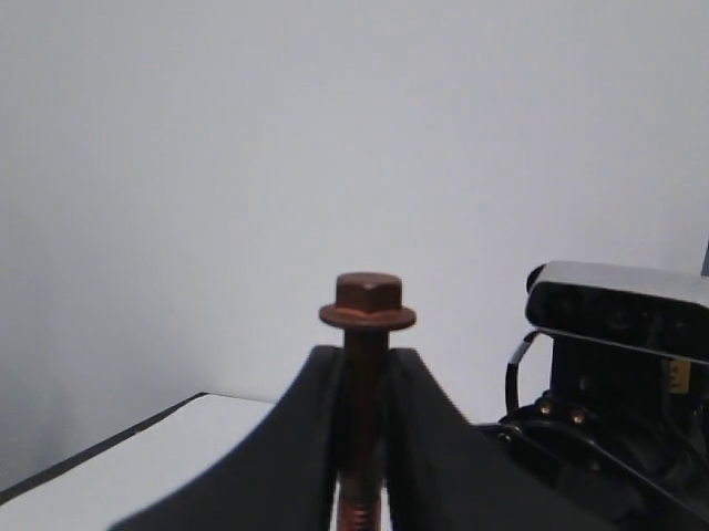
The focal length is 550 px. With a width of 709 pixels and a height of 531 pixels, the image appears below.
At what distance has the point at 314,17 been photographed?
73.0 centimetres

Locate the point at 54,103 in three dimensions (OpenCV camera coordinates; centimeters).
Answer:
(-50.3, -23.3, 92.6)

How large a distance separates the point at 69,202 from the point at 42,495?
0.512 meters

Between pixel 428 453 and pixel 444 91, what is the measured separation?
2.160 feet

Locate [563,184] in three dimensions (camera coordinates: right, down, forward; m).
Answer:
(0.251, -0.070, 0.663)

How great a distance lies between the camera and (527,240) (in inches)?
27.11

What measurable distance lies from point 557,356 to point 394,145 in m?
0.523

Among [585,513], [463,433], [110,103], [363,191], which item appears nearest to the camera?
[585,513]

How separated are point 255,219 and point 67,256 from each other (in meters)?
0.396

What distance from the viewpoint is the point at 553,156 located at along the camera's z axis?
66.0 cm

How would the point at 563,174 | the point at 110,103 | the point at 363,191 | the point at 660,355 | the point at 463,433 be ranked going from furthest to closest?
the point at 110,103 > the point at 363,191 > the point at 563,174 > the point at 660,355 > the point at 463,433

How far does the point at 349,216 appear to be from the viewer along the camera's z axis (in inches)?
30.54

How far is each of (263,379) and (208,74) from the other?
1.586 ft

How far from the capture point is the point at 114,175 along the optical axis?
0.912 metres

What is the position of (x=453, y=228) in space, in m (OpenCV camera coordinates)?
(0.130, -0.018, 0.724)

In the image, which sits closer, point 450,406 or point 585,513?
point 585,513

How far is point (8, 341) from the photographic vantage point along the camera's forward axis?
1084 millimetres

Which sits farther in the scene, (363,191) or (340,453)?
(363,191)

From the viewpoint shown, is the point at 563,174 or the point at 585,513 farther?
the point at 563,174

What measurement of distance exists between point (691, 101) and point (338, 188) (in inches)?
17.03

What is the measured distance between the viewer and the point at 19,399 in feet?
3.636

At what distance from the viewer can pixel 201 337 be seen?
91.9cm

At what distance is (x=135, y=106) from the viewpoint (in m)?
0.866
